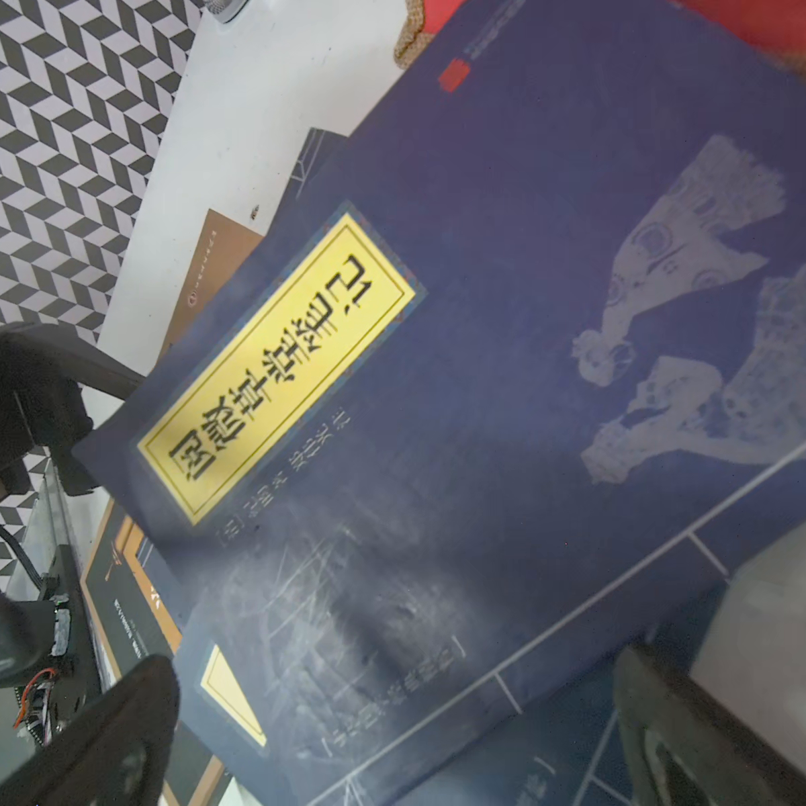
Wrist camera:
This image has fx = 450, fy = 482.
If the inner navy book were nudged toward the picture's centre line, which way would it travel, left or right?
left
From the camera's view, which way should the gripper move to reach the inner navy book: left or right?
right
